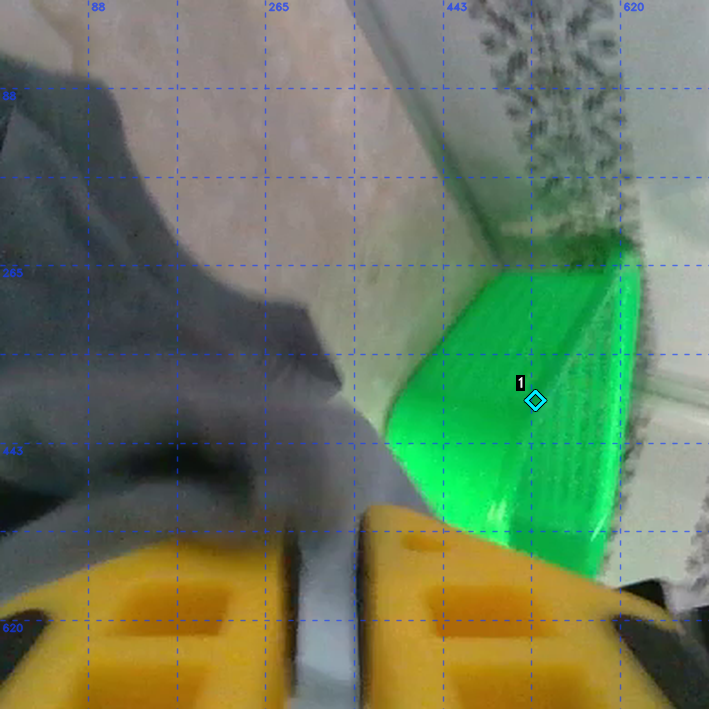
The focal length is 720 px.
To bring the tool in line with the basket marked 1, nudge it right.
